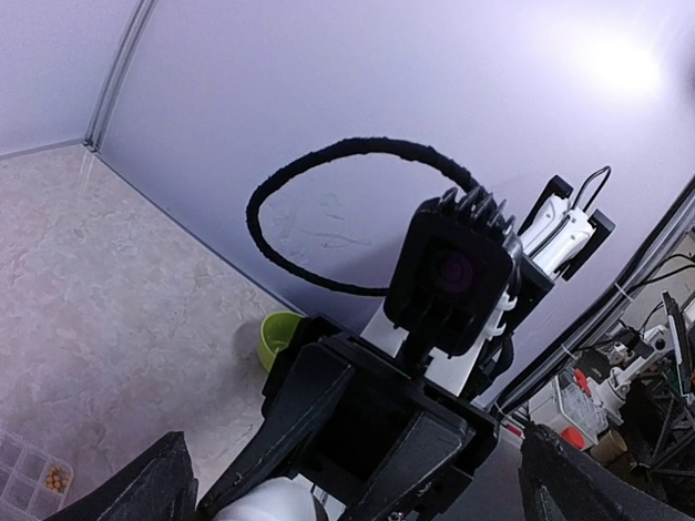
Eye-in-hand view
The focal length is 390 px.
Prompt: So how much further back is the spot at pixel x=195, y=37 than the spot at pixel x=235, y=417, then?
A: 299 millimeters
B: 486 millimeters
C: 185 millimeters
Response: C

